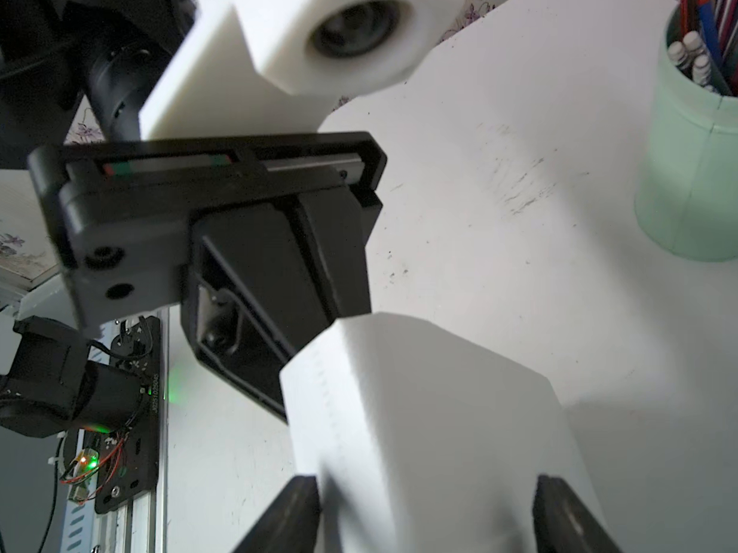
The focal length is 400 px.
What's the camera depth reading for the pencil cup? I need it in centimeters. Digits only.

23.1

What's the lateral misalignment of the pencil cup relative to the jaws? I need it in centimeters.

right: 17.8

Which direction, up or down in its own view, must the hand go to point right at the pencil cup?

up

